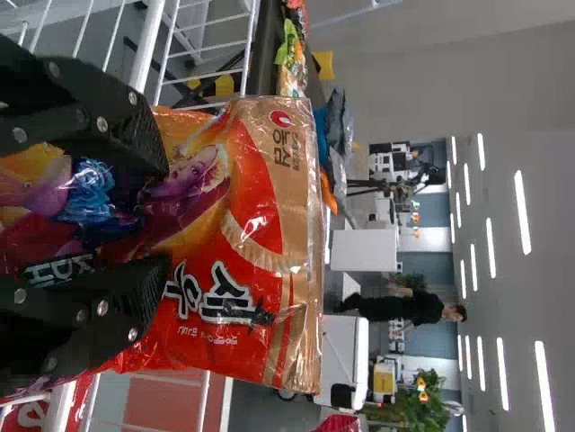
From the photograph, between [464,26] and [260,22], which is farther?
[464,26]

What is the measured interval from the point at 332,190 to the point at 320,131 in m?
0.23

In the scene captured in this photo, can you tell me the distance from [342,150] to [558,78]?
1.05m

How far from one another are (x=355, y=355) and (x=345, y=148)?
6.159 feet

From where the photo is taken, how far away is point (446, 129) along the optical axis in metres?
1.94

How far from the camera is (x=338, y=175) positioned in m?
1.41

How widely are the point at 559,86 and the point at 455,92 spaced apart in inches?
17.77

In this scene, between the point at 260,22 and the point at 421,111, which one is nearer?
the point at 260,22

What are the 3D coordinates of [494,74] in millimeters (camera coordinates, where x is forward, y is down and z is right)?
(1567, -625, 907)

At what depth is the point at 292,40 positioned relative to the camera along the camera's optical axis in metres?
1.13

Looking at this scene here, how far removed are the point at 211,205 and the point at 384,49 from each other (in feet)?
5.19

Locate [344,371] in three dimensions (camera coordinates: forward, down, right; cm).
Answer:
(276.0, 123.3, 41.5)

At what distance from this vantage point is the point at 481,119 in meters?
1.84

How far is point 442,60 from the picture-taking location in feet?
5.01

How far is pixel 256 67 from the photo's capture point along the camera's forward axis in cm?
100.3

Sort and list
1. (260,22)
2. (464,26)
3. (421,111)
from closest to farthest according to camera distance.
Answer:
(260,22)
(464,26)
(421,111)

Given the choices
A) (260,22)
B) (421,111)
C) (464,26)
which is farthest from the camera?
(421,111)

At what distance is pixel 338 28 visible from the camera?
1.59m

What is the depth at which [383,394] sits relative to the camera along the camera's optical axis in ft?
22.41

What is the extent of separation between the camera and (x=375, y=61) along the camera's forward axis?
1.58 metres

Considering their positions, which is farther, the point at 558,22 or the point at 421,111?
the point at 421,111

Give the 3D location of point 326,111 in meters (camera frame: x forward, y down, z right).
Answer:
(1.391, -0.404, 0.138)

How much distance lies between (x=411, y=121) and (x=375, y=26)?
0.58 metres
